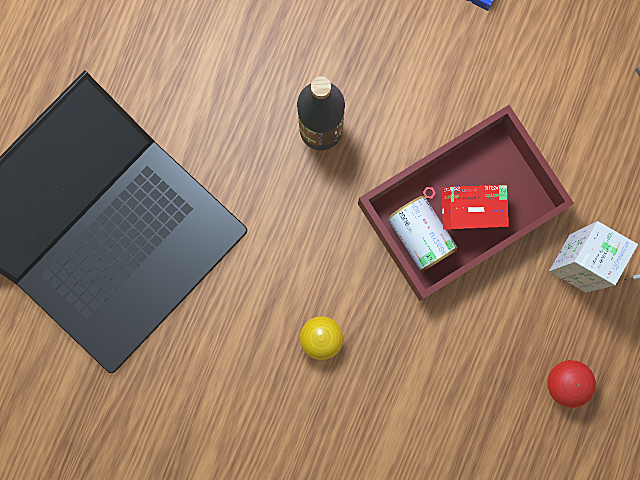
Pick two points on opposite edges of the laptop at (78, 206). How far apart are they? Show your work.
True size ≈ 38.7 cm
Opposite edges: (13, 142), (178, 304)
Apparent size = sqrt((178 - 13)^2 + (304 - 142)^2) = 231 px
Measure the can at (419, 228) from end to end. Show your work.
True size ≈ 11.0 cm
Opposite edges: (404, 205), (440, 260)
Apparent size = sqrt((440 - 404)^2 + (260 - 205)^2) = 66 px
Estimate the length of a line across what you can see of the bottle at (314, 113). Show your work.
True size ≈ 7.1 cm
Opposite edges: (298, 113), (343, 113)
Apparent size = 343 - 298 = 45 px
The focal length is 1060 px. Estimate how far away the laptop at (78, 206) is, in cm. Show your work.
Depth = focal length * true size / apparent size = 1060 * 38.7 / 231 = 177.6 cm
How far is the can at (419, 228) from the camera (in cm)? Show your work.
Depth = focal length * true size / apparent size = 1060 * 11.0 / 66 = 176.7 cm
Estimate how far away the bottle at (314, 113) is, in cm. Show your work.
Depth = focal length * true size / apparent size = 1060 * 7.1 / 45 = 167.2 cm
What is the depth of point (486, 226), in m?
1.774
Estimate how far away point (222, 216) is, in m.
1.842
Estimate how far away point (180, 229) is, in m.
1.840
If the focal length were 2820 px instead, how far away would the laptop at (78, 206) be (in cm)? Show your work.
Depth = focal length * true size / apparent size = 2820 * 38.7 / 231 = 472.4 cm
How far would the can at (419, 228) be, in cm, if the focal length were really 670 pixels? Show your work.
Depth = focal length * true size / apparent size = 670 * 11.0 / 66 = 111.7 cm
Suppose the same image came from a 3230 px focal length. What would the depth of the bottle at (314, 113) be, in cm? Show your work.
Depth = focal length * true size / apparent size = 3230 * 7.1 / 45 = 509.6 cm
